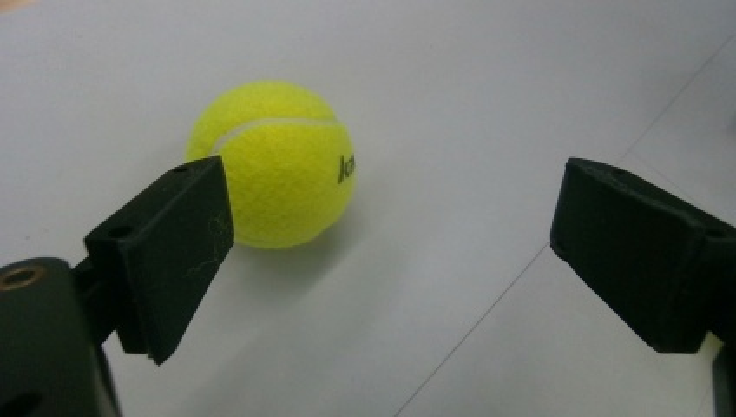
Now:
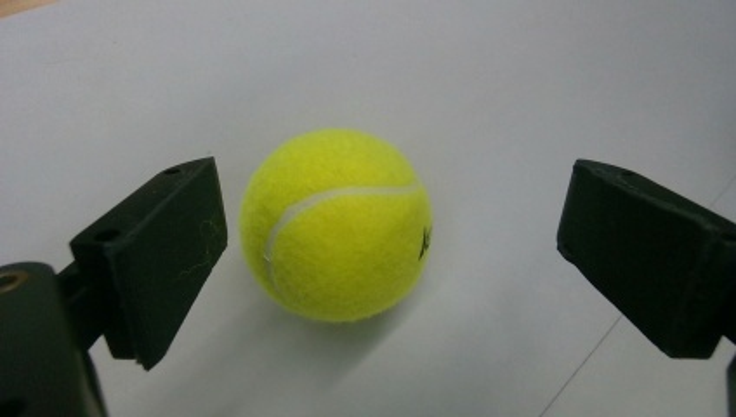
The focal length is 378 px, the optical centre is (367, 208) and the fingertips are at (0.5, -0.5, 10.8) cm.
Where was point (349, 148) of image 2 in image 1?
[271, 90]
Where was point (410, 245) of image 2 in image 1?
[326, 167]
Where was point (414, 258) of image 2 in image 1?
[332, 179]
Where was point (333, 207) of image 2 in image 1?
[255, 134]
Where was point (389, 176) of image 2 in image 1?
[305, 110]
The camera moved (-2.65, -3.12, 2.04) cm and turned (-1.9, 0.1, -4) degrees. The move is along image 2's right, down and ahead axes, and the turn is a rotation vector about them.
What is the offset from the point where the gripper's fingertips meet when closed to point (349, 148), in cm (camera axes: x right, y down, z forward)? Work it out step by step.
Same point in image 1: (271, 90)
Lens distortion: small
Without the rotation = (271, 90) rotated by (1.9, -0.1, 4) degrees = (278, 70)
Disparity in y = 70 - 148 = -78 px
Pixels from centre = 70 - 208 = -138 px
Depth = (focal length · move down - pixels from centre · move ahead) / disparity = (378 · (-3.12) - (-138) · 2.04) / (-78) = (-1179.36 - (-281.52)) / (-78) = -897.84 / (-78) = 11.5 cm
Right of the camera = (x - centre x) · depth / focal length = (349 - 367) · 11.5 / 378 = -0.5 cm
Down from the camera = (y - centre y) · depth / focal length = (148 - 208) · 11.5 / 378 = -1.8 cm
From the fingertips = (right, down, depth) - fingertips = (-0.5, -1.8, 11.5) - (0.5, -0.5, 10.8) = (-1.0, -1.3, 0.7) cm
Between the fingers? maybe
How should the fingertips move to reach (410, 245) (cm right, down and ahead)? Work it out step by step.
Same point in image 1: (326, 167)
Lens distortion: small
Without the rotation = (326, 167) rotated by (1.9, -0.1, 4) degrees = (329, 151)
Disparity in y = 151 - 245 = -94 px
Pixels from centre = 151 - 208 = -57 px
Depth = (focal length · move down - pixels from centre · move ahead) / disparity = (378 · (-3.12) - (-57) · 2.04) / (-94) = (-1179.36 - (-116.28)) / (-94) = -1063.08 / (-94) = 11.3 cm
Right of the camera = (x - centre x) · depth / focal length = (410 - 367) · 11.3 / 378 = 1.3 cm
Down from the camera = (y - centre y) · depth / focal length = (245 - 208) · 11.3 / 378 = 1.1 cm
From the fingertips = (right, down, depth) - fingertips = (1.3, 1.1, 11.3) - (0.5, -0.5, 10.8) = (0.8, 1.6, 0.5) cm
Between the fingers? maybe
